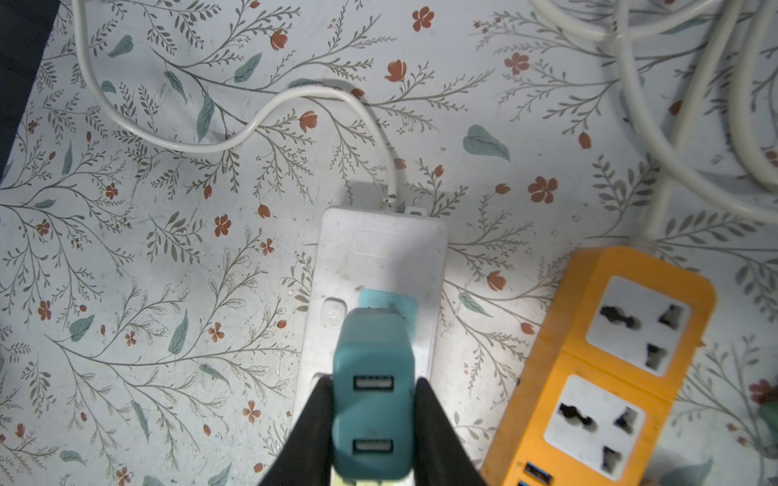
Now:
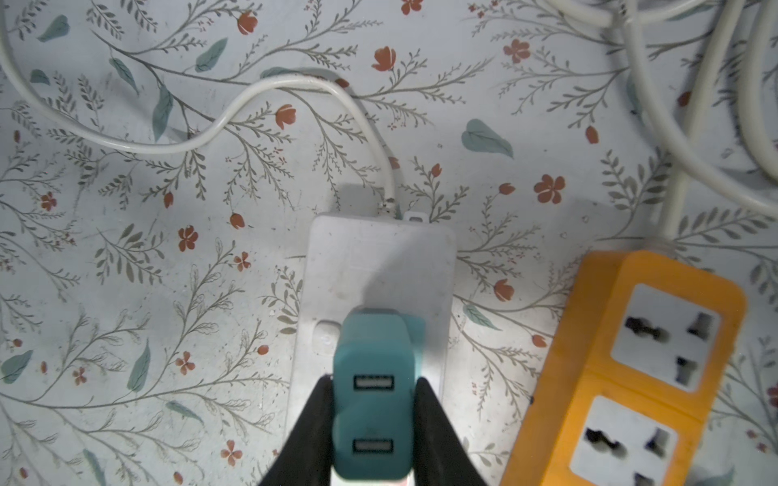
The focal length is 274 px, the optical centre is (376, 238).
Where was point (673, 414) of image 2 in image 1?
[642, 395]
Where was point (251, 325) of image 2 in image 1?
[272, 302]
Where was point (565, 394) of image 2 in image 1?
[543, 373]
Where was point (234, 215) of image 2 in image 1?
[261, 206]
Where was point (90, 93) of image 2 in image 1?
[148, 101]
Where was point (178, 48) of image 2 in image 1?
[221, 62]
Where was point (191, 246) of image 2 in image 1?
[225, 232]
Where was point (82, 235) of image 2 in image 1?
[137, 220]
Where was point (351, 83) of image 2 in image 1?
[366, 92]
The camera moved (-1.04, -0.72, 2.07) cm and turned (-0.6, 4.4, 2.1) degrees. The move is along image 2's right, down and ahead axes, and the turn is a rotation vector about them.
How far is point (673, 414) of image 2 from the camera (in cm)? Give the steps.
In image 1: (642, 395)
Lens distortion: small, but non-square pixels can throw off triangulation
Depth ≈ 11.5 cm
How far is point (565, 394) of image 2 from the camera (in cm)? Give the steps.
In image 1: (543, 373)
Lens distortion: small, but non-square pixels can throw off triangulation
Depth ≈ 12.7 cm
